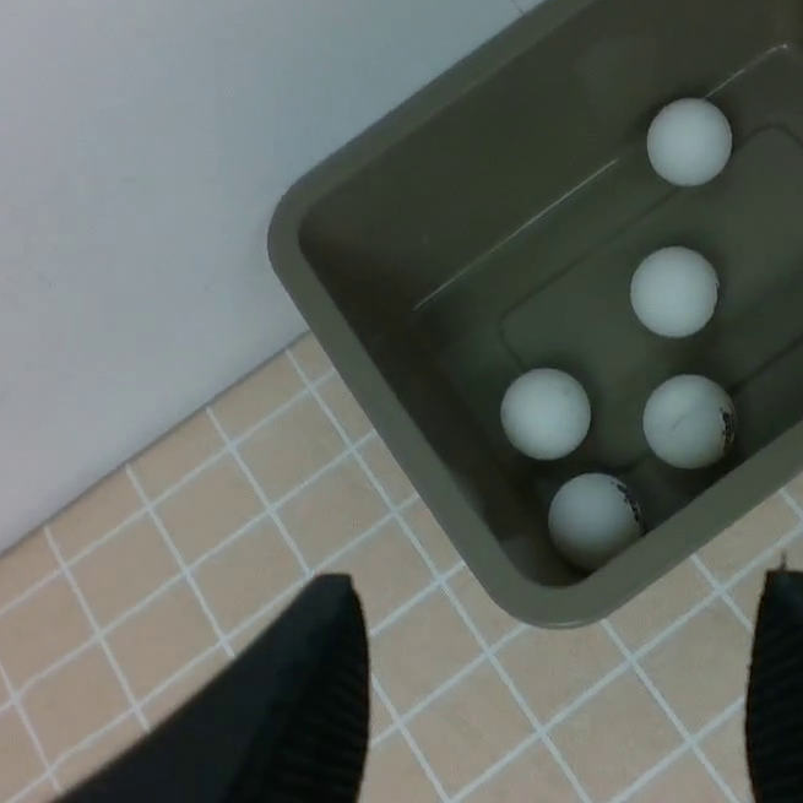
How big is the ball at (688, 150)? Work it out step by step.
Real size ≈ 4.0 cm
Edges: (688, 98), (688, 185)
Size in the image = 185 - 98 = 87 px
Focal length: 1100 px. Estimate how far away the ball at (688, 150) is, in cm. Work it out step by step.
Depth = focal length * real size / size in the image = 1100 * 4.0 / 87 = 50.6 cm
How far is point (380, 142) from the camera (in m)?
0.476
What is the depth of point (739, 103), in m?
0.556
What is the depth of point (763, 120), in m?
0.549
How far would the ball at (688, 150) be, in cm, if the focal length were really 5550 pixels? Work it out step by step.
Depth = focal length * real size / size in the image = 5550 * 4.0 / 87 = 255.2 cm
